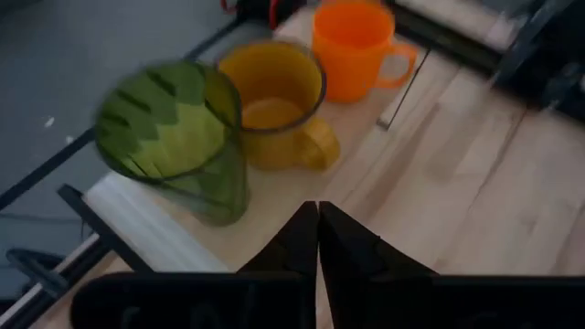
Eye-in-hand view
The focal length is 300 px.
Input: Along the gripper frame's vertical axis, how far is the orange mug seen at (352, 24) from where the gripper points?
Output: The gripper should go 9.4cm up.
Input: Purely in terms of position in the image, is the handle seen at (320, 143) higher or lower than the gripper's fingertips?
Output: The handle seen at (320, 143) is higher in the image.
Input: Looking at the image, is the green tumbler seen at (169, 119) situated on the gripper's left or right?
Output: It's left for the green tumbler seen at (169, 119).
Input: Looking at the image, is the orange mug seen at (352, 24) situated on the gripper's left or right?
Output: It's right for the orange mug seen at (352, 24).
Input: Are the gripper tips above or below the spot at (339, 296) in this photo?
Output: The gripper tips appear above the spot at (339, 296) in the photo.
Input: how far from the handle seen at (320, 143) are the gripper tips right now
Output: My estimate: 16.2cm.
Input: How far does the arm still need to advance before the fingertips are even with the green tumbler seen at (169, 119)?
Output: Approximately 12.5cm.
